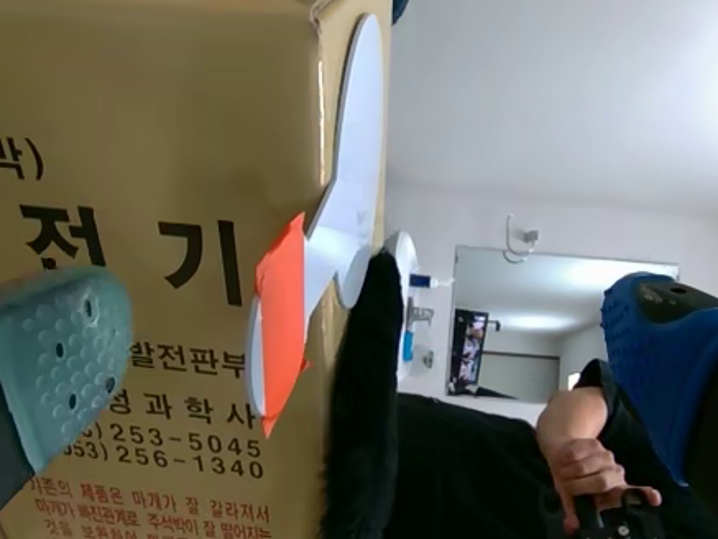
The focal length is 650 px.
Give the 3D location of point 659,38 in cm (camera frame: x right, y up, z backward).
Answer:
(69.7, 53.8, -142.7)

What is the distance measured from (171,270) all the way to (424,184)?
250.6cm

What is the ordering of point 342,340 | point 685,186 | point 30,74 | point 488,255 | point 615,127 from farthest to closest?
point 488,255, point 685,186, point 615,127, point 342,340, point 30,74

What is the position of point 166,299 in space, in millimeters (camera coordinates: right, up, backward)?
(-40, -6, -138)

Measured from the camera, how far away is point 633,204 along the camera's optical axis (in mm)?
2440

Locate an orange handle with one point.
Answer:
[278, 311]

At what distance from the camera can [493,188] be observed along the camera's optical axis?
2.521 metres

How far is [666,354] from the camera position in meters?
0.091

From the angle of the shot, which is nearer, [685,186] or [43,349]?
[43,349]

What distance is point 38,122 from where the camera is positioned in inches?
4.79

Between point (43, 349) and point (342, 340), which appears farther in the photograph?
point (342, 340)

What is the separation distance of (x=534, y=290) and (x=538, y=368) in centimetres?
37.1

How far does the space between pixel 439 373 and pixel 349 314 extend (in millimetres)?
2449

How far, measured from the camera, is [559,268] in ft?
8.562

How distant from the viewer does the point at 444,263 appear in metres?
2.628

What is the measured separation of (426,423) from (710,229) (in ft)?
6.549

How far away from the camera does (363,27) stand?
0.137 m

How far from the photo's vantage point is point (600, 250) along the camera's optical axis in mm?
2505
